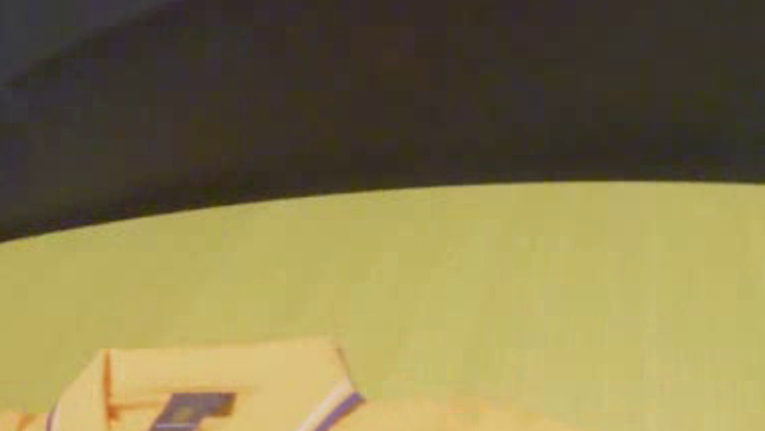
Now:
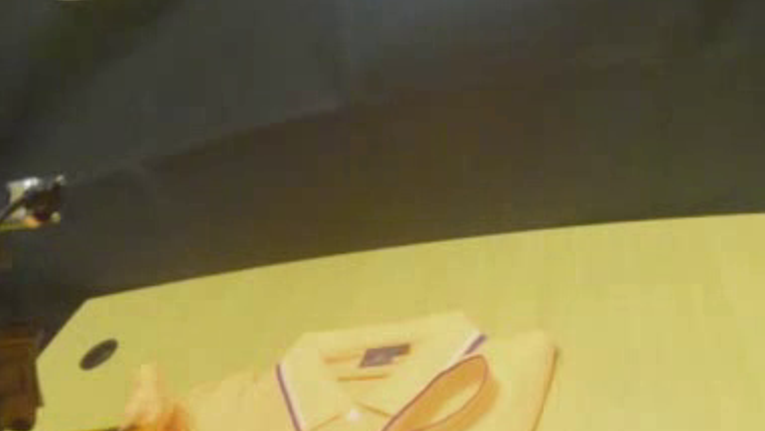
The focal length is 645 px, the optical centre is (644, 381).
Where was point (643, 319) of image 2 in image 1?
[660, 389]
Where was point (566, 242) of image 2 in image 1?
[547, 211]
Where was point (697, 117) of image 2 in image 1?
out of view
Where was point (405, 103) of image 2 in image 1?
out of view
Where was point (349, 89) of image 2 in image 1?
out of view
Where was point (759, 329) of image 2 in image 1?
out of view
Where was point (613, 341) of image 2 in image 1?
out of view
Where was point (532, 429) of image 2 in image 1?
out of view
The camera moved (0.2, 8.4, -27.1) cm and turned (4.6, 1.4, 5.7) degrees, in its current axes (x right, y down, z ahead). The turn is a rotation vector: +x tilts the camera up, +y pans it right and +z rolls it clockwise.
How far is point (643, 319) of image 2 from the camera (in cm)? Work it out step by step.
Same point in image 1: (660, 389)
Lens distortion: too large to triangulate
Depth ≈ 53.7 cm
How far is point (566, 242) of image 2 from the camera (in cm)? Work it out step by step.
Same point in image 1: (547, 211)
Lens distortion: too large to triangulate
Depth ≈ 65.5 cm
